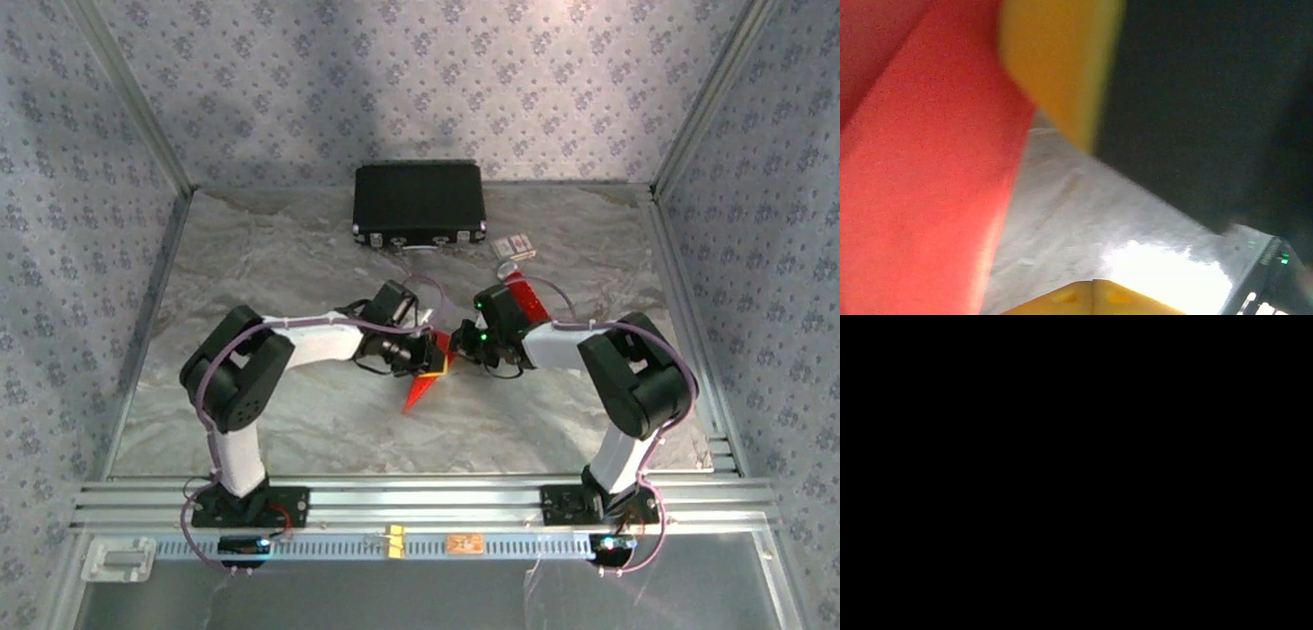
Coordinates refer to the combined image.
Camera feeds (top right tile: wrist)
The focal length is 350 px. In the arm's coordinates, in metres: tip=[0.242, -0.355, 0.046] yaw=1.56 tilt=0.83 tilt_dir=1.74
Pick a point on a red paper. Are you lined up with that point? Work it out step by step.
Red paper: pixel (911, 177)
Spot straight below the gripper: (1018, 256)
Offset right in the image ≈ -0.029 m
Offset up in the image ≈ 0.035 m
Image right, in the arm's axes = (cos(yaw), sin(yaw)) = (cos(1.56), sin(1.56)) = (0.011, 1.000)
Image up, in the arm's axes = (-sin(yaw), cos(yaw)) = (-1.000, 0.011)
Move = offset right * image right + offset up * image up = -0.029 * (0.011, 1.000) + 0.035 * (-1.000, 0.011) = (-0.035, -0.029) m
Target = tip + move = (0.242, -0.355) + (-0.035, -0.029) = (0.207, -0.384) m
Distance to move = sqrt((-0.035)^2 + (-0.029)^2) = 0.045 m
Lined up (within 0.02 m)? 0.045 >= 0.02, so no
